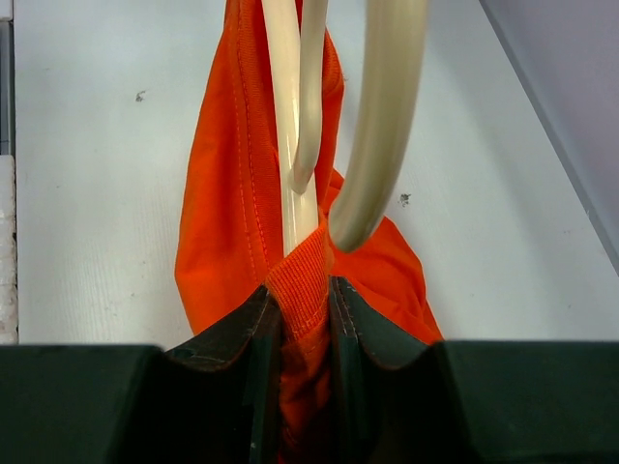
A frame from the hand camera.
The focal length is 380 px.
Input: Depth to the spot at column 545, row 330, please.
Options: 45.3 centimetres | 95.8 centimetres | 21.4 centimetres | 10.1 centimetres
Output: 45.3 centimetres
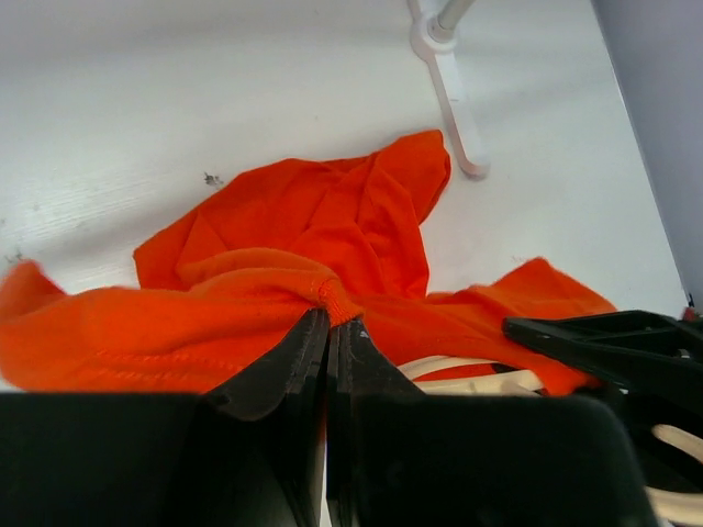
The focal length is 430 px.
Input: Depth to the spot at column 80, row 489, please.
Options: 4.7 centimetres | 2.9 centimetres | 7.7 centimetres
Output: 2.9 centimetres
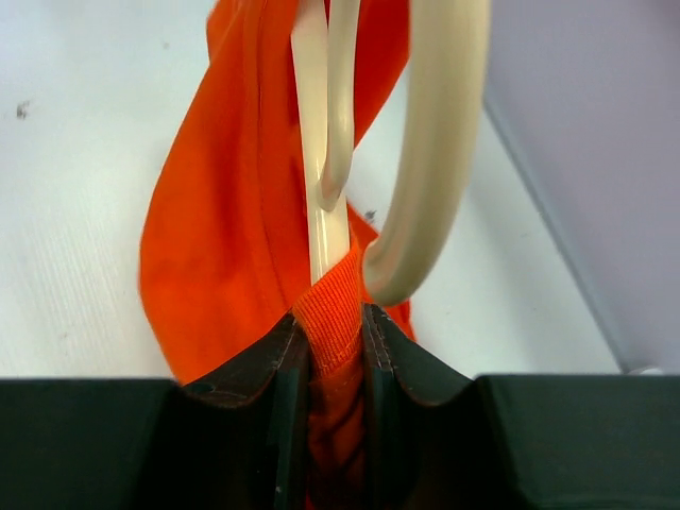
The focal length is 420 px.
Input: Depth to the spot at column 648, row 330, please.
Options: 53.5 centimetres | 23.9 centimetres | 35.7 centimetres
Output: 53.5 centimetres
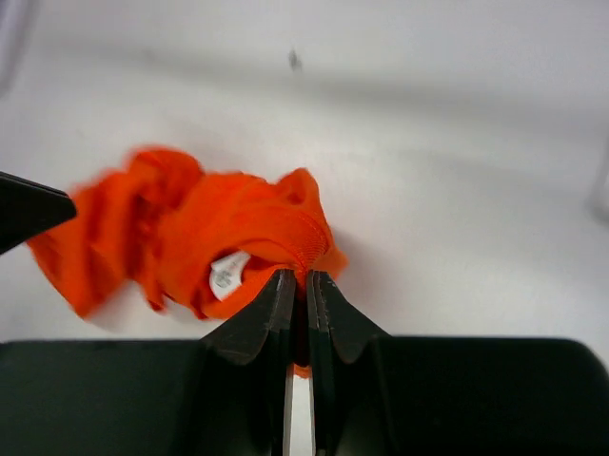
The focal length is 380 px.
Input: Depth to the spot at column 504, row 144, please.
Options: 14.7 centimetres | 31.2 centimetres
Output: 31.2 centimetres
